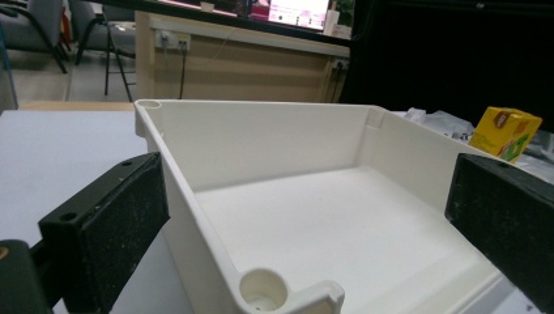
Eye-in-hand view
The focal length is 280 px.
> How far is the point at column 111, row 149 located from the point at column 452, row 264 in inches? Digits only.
13.9
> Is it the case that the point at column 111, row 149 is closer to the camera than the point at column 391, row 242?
No
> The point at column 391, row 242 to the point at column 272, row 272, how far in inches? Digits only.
7.5
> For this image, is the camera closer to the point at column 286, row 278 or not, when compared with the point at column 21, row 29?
Yes
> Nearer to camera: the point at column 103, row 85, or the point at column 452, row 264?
point at column 452, row 264
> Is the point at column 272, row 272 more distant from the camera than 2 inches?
Yes
